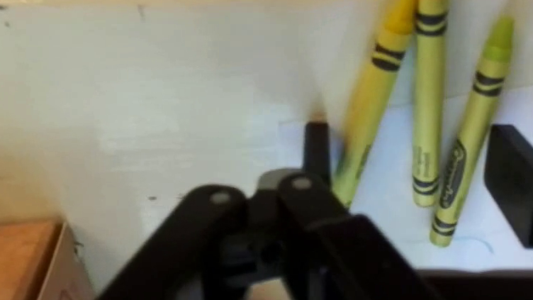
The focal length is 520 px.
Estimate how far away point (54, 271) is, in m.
0.161
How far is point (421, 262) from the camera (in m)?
0.211
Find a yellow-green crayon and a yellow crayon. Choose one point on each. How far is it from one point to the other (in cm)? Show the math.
Yellow-green crayon: at (474, 125), depth ≈ 16.4 cm
Yellow crayon: at (373, 91), depth ≈ 15.4 cm
Offset in the image plane ≈ 3.5 cm
Depth offset = 16.4 − 15.4 = 1.0 cm
Distance = √(offset in the image plane² + depth offset²) = √(3.5² + 1.0²) = 3.6 cm
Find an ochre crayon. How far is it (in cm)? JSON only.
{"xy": [430, 91], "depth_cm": 15.3}
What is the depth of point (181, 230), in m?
0.105
